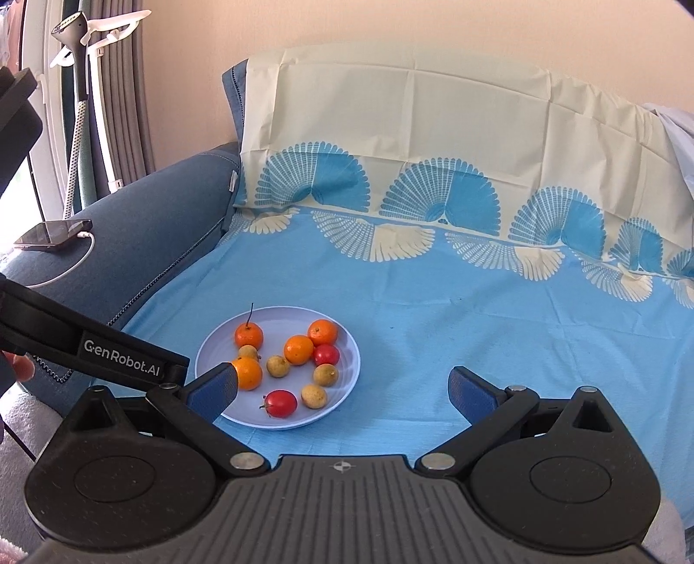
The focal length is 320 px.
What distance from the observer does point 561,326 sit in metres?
0.43

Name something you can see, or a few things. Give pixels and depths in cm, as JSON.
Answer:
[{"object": "plate", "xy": [348, 368], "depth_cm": 35.9}]

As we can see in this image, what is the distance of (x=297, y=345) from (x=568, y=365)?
369mm

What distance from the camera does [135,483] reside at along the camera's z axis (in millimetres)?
43

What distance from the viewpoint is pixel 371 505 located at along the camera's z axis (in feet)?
0.15

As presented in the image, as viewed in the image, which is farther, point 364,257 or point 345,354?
point 364,257

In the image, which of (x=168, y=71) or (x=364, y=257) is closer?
(x=364, y=257)

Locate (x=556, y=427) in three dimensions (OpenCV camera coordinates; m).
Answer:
(0.052, 0.033, 0.062)

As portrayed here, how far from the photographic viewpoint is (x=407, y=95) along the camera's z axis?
57.9cm

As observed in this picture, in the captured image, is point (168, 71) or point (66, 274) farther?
point (168, 71)

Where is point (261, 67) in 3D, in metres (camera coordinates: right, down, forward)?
(-0.191, -0.514, 0.605)

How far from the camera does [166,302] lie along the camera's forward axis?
456 mm

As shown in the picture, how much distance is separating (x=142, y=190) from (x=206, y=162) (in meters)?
0.20

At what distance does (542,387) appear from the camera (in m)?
0.34

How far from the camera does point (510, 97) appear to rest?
53.6 cm

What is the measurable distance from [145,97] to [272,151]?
25.32 inches

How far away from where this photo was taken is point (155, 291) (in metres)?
0.47

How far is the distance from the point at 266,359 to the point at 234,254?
0.26m
